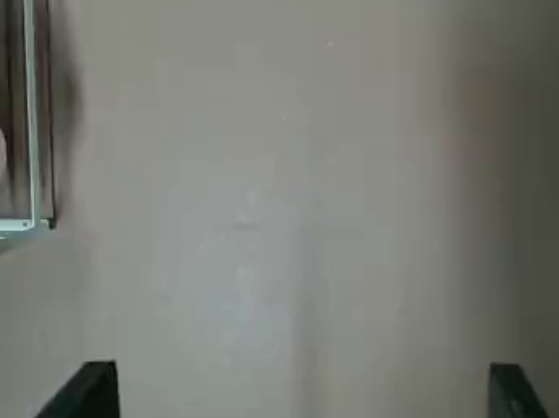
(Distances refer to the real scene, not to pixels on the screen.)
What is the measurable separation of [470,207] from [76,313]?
0.40 meters

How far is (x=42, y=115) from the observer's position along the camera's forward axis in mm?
622

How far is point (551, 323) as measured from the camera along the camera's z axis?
1.920 feet

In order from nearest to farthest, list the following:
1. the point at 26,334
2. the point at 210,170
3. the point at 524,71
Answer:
1. the point at 524,71
2. the point at 210,170
3. the point at 26,334

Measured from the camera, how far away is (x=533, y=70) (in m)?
0.55

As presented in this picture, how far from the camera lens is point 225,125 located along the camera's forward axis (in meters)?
0.60

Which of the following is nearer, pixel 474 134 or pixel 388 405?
pixel 474 134

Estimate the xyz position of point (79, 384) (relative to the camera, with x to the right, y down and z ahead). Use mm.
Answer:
(-40, 35, 133)

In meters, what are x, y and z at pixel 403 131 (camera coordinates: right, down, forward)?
(0.116, -0.073, 0.577)

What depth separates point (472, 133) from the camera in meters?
0.57

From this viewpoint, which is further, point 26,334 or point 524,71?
point 26,334

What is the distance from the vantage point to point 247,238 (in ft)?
2.01

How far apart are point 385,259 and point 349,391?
13.7 cm

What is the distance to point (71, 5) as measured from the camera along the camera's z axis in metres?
0.60

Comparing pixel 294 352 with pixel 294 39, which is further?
pixel 294 352

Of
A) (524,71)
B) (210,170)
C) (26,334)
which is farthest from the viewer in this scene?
(26,334)

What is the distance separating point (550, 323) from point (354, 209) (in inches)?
8.58

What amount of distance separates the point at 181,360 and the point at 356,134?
28.2cm

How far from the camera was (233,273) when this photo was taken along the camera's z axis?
621mm

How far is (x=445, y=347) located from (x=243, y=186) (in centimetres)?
25.0

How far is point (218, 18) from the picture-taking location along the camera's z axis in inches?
22.98

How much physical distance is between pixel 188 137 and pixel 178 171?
0.03m

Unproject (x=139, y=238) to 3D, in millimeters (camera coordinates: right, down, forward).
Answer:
(-134, 27, 628)
